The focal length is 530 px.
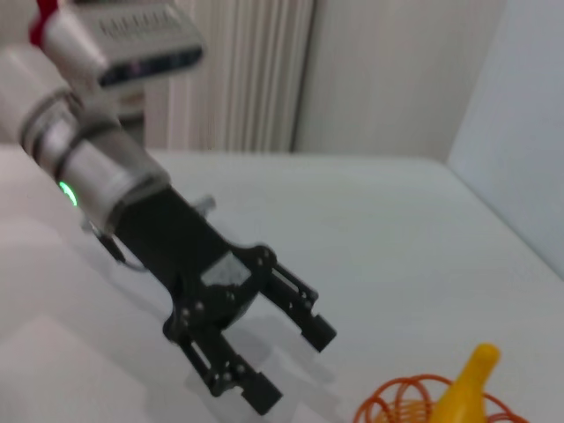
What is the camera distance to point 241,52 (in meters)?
1.71

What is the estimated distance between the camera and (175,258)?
0.984 ft

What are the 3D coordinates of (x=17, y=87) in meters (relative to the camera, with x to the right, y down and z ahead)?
(-0.150, -0.069, 0.298)

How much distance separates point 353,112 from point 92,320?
1072 millimetres

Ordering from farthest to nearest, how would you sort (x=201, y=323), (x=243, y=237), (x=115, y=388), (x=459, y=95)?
(x=459, y=95) → (x=243, y=237) → (x=115, y=388) → (x=201, y=323)

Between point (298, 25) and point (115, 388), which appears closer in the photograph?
point (115, 388)

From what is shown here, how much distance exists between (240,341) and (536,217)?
36.3 centimetres

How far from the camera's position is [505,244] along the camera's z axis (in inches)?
23.09

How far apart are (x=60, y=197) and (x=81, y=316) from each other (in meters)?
0.18

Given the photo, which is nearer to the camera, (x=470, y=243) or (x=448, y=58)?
(x=470, y=243)

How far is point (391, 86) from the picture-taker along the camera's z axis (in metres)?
1.16

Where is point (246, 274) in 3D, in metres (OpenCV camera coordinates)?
(-0.024, 0.036, 0.307)

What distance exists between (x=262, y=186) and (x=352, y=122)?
2.657 ft

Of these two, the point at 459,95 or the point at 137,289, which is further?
the point at 459,95

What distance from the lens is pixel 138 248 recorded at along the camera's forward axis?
1.012 ft

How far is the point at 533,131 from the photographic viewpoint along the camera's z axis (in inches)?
23.04

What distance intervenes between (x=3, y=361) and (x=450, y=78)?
817 millimetres

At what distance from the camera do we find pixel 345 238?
0.55 meters

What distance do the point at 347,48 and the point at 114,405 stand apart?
1.23 meters

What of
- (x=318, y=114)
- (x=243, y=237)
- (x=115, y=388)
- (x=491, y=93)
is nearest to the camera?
(x=115, y=388)

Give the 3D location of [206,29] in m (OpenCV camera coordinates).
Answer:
(-0.249, -0.563, 1.649)

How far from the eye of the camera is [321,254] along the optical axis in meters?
0.52

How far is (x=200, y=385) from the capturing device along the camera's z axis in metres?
0.37
